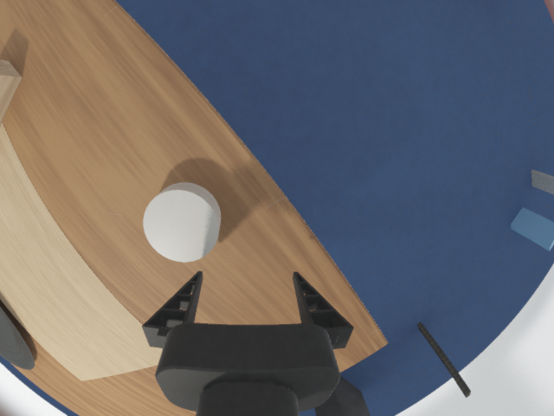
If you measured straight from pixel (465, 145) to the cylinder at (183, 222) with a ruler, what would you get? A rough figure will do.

174 cm.

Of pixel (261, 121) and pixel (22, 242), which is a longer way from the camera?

Pixel (261, 121).

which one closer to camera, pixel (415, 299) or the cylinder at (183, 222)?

The cylinder at (183, 222).

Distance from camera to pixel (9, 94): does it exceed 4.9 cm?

Yes.

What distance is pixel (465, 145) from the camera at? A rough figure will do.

124 cm.

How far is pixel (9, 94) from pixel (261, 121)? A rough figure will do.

99 cm.

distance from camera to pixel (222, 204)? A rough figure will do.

18 cm.

